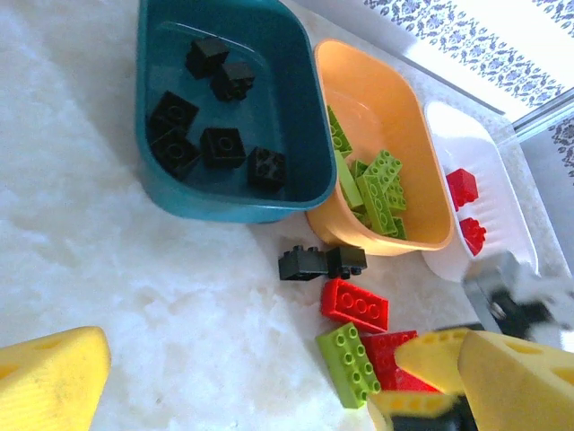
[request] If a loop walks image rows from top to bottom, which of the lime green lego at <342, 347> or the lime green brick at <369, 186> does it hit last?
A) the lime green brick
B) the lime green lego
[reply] B)
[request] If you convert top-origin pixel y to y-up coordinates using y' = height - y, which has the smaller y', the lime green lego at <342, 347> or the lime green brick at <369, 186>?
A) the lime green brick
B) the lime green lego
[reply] B)
